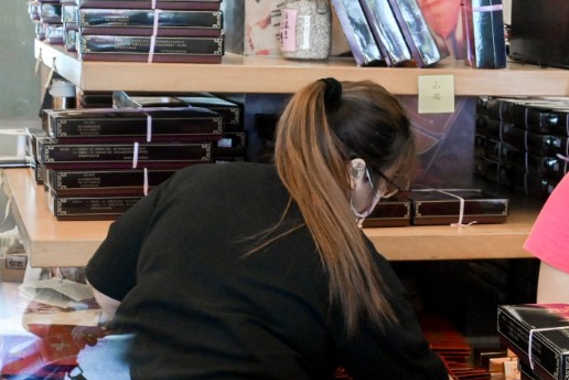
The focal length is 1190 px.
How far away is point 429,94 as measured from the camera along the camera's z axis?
2.81 metres

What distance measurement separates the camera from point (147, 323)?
2121 mm

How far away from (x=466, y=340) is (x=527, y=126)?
603 mm

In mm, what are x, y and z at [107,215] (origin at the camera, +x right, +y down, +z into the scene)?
(-430, 63, 2934)

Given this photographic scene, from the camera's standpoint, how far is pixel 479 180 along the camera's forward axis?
3484 mm

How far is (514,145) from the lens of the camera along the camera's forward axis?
128 inches

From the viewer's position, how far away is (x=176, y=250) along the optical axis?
2119 millimetres

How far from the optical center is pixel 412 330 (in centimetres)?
205

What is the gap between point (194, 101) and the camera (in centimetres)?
335

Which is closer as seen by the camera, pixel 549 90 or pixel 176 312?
pixel 176 312

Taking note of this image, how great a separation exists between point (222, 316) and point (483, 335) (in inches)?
48.9

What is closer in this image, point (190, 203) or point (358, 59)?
point (190, 203)

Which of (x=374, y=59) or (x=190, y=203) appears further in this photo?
(x=374, y=59)

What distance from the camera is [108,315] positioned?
8.21ft

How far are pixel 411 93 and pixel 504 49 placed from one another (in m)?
0.28

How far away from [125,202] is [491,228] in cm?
90

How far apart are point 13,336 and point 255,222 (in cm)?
116

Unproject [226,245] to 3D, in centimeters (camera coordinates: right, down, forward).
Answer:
(-10, 10, 208)

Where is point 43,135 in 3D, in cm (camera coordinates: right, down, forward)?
(-61, -14, 310)

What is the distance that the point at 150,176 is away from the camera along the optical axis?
297cm

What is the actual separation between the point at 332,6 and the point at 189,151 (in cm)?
52
